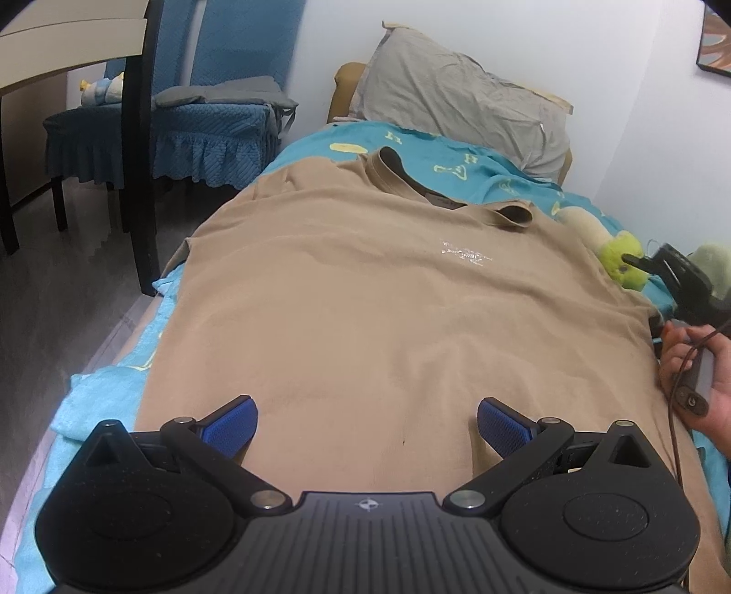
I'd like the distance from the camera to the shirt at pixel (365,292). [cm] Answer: roughly 22.8 cm
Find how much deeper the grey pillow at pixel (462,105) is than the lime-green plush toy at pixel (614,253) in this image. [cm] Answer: roughly 37.5 cm
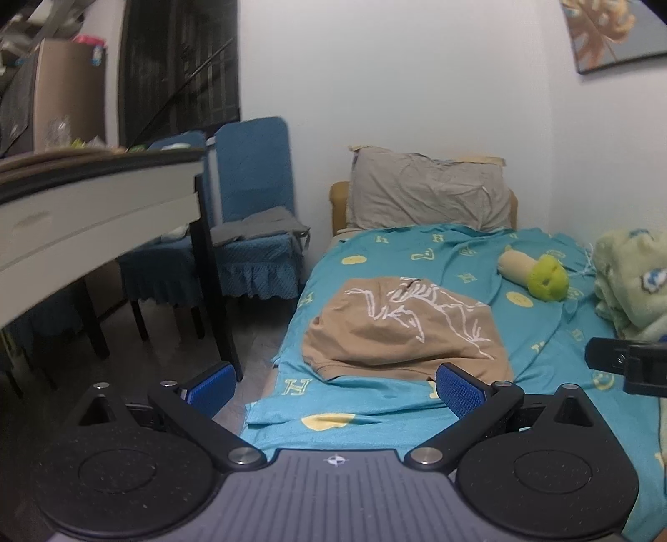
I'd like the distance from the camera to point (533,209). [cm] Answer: roughly 130.6 cm
